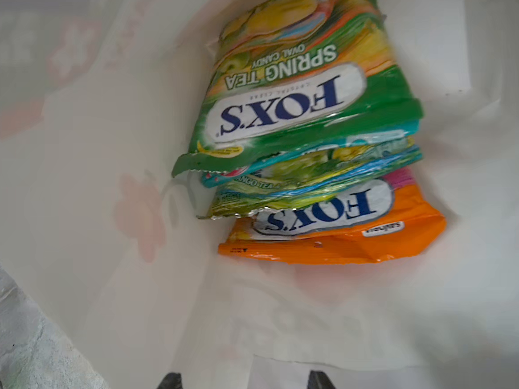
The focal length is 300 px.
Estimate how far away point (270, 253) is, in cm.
20.2
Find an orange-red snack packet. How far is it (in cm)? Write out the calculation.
Location: (378, 223)
Opposite edges: (255, 258), (429, 205)
Span in the image = √((429 − 255)² + (258 − 205)²) = 182 px
Real span ≈ 11.0 cm
Depth = focal length × real span / span in the image = 300 × 11.0 / 182 = 18.1 cm
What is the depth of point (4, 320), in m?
0.398
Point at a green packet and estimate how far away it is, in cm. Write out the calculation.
Location: (254, 193)
Opposite edges: (208, 211), (416, 146)
Span in the image = √((416 − 208)² + (211 − 146)²) = 218 px
Real span ≈ 13.3 cm
Depth = focal length × real span / span in the image = 300 × 13.3 / 218 = 18.3 cm
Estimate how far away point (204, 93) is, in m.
0.220
